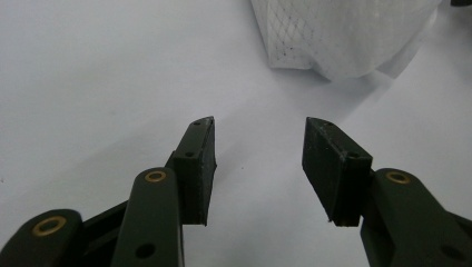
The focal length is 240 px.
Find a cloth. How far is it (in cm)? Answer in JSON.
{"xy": [334, 33], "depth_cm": 14.6}
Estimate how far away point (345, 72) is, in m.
0.163
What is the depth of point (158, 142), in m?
0.139
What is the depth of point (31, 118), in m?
0.128
